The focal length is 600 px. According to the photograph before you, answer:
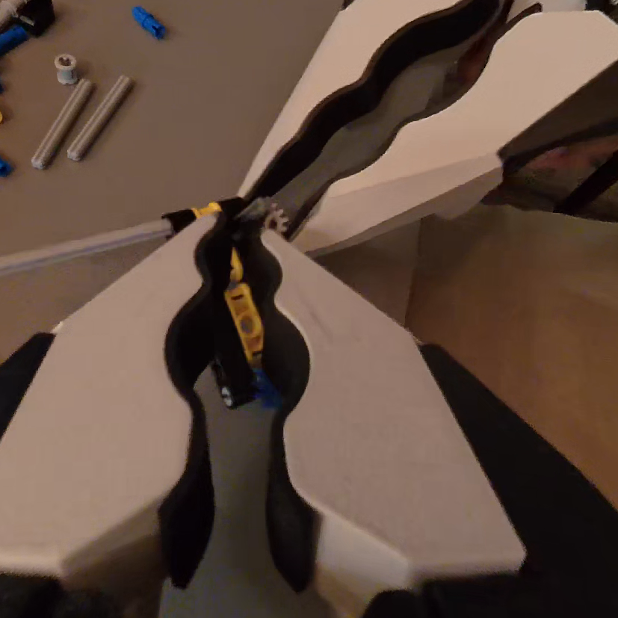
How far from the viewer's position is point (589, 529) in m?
0.073

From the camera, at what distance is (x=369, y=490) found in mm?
74

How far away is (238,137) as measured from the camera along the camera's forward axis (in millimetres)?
211

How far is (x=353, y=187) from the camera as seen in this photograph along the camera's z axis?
0.161 metres

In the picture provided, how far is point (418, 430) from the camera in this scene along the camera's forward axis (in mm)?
83

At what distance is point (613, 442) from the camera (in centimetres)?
22.0

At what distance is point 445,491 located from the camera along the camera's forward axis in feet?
0.247

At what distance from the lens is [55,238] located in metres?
0.178
